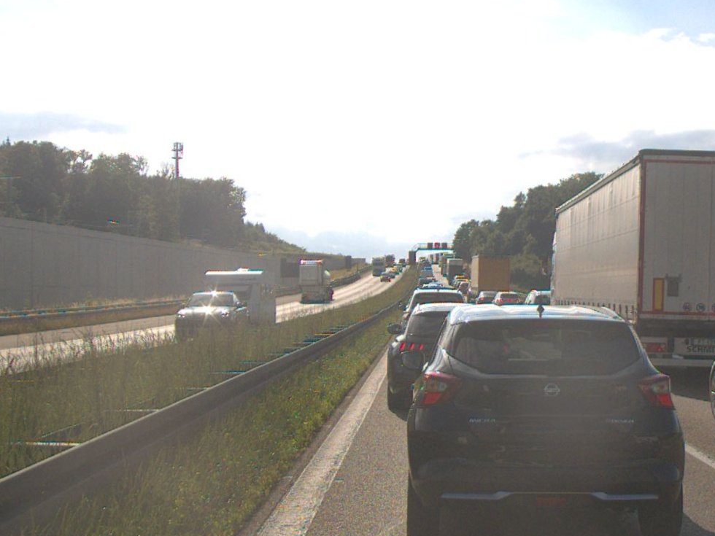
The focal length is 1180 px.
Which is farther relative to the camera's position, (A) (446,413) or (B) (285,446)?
(B) (285,446)

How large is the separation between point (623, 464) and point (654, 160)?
1446cm

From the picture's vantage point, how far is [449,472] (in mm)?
6998

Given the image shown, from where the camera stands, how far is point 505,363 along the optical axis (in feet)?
23.1

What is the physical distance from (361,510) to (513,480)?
1839 mm

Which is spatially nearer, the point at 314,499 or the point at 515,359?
the point at 515,359

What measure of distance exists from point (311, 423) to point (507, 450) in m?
6.53

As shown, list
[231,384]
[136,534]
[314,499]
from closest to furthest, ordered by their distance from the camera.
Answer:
[136,534] → [314,499] → [231,384]

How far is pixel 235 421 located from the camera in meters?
10.1

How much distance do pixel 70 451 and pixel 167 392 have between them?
3399mm

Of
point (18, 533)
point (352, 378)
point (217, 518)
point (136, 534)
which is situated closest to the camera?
point (18, 533)

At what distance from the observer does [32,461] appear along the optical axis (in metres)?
6.25

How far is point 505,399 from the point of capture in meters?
7.08

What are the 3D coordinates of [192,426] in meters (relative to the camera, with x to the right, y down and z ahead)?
(-1.26, 1.16, 9.13)

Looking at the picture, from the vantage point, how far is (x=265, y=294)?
4757 cm

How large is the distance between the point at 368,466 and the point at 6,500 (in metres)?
6.00

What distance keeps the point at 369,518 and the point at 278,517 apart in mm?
641

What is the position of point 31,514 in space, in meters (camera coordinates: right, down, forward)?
(-1.45, 1.05, 5.38)

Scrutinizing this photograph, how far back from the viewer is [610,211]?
959 inches

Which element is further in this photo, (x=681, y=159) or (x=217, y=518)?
(x=681, y=159)

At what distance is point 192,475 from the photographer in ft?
25.6

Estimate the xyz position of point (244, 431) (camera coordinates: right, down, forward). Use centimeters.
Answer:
(-91, 127, 966)

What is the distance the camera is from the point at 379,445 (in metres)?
12.1
